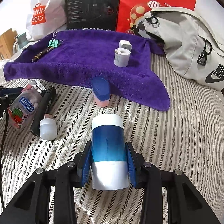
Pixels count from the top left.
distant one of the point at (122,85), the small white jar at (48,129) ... The point at (122,85).
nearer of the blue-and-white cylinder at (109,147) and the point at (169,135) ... The blue-and-white cylinder at (109,147).
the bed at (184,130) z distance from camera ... 6 in.
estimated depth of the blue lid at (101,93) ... 5 in.
